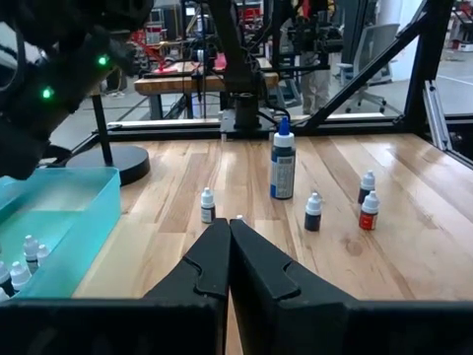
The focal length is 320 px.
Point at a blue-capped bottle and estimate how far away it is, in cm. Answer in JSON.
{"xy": [283, 152], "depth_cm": 44.3}
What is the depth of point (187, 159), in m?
0.65
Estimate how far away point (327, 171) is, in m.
0.56
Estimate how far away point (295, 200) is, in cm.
47.0
